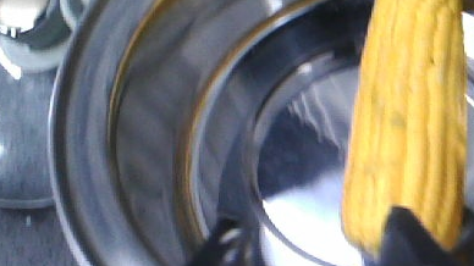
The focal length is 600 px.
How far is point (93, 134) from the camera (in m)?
0.231
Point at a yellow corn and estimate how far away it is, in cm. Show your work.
Position in the image: (409, 99)
Edge pixels: (355, 99), (467, 104)
Span in the image = √((467 − 355)² + (104 − 99)²) = 112 px
Real span ≈ 4.8 cm
Depth = focal length × real span ÷ span in the image = 600 × 4.8 ÷ 112 = 25.7 cm
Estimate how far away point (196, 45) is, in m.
0.301
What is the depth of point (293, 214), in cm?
31.0
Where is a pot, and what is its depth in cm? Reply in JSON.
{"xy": [87, 118], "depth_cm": 23.3}
